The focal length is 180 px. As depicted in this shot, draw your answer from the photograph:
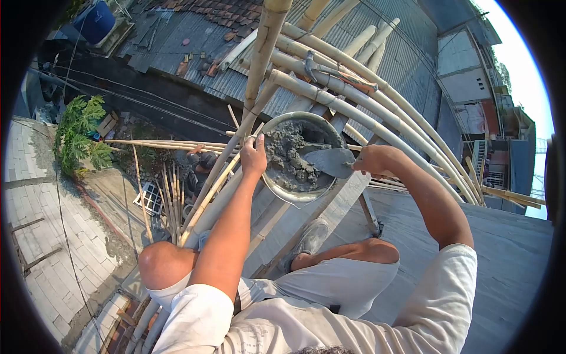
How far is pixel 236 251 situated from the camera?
0.300 m

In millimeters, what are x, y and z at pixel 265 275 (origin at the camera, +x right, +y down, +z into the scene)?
(-73, 407, 706)

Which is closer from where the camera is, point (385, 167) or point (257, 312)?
point (257, 312)

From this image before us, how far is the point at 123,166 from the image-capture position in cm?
435.5

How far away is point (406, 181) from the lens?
0.972ft

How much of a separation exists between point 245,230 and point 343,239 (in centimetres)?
92.1

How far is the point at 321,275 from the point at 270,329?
203mm

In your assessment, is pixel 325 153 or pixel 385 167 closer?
pixel 385 167

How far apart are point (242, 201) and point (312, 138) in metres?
0.311

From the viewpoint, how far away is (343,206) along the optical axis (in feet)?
2.491

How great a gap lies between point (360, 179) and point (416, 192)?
498 mm

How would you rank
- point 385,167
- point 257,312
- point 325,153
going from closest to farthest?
point 257,312 < point 385,167 < point 325,153

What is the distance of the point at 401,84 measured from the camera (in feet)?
14.875

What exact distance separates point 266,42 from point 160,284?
0.576 m

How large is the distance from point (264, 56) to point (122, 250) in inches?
137.87

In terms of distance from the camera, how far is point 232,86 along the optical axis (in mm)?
3327

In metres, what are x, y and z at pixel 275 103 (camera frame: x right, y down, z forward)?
(-0.155, -1.658, 3.645)

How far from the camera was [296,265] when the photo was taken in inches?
23.78

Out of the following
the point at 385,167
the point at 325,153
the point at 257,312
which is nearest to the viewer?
the point at 257,312

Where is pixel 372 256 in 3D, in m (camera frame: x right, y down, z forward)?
(0.182, 0.154, 0.312)

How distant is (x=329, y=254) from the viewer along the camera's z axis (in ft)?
1.419

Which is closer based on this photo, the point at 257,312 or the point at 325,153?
the point at 257,312

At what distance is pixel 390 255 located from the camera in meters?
0.310
